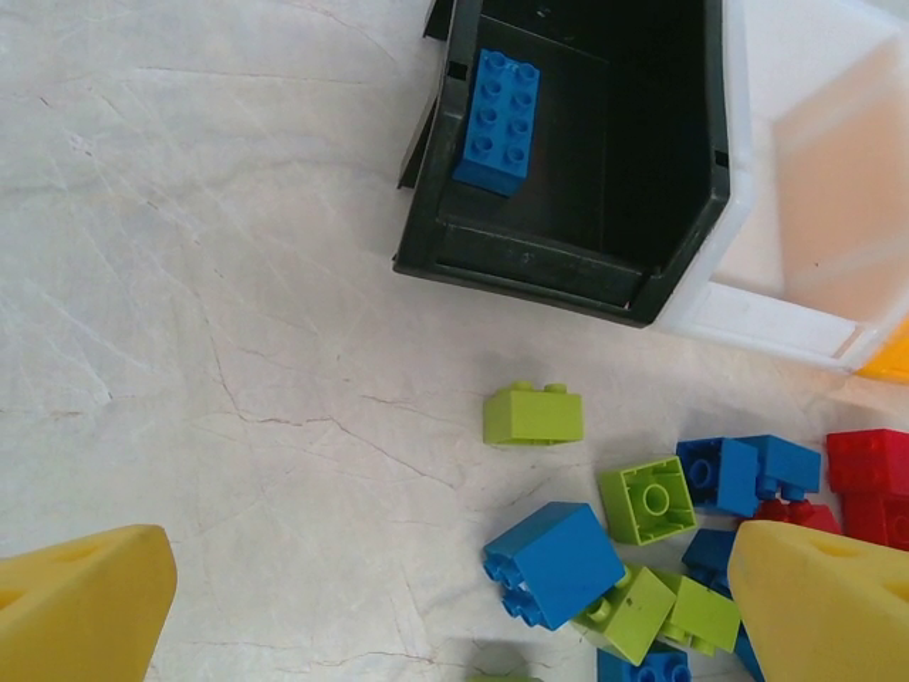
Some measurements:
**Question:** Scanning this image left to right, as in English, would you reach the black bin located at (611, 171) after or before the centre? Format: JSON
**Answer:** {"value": "after"}

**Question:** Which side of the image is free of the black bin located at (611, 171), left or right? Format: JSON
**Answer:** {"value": "left"}

